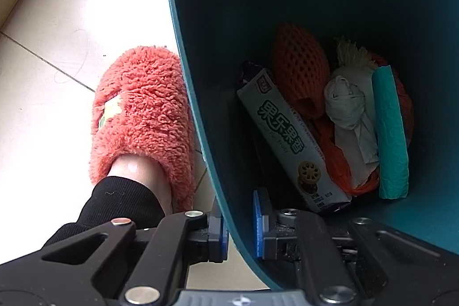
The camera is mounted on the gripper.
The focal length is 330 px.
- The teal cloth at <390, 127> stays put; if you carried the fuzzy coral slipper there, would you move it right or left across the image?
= right
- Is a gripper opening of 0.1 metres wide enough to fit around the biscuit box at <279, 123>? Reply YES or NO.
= YES.
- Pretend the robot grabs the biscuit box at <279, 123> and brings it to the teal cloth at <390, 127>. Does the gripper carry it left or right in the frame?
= right
